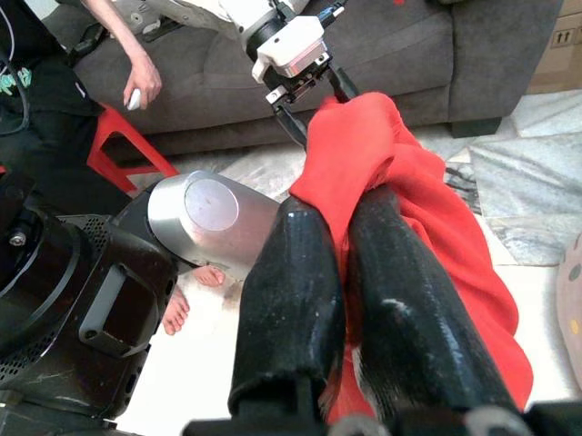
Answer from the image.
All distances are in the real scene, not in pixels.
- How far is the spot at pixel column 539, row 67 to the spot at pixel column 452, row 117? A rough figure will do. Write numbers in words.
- twenty-four centimetres
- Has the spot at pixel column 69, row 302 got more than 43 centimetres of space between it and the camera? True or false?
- false
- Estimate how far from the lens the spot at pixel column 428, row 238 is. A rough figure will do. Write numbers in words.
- ten centimetres
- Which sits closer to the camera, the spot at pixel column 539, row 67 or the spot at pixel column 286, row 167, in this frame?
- the spot at pixel column 539, row 67
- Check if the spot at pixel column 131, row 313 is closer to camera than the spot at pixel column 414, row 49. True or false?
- true
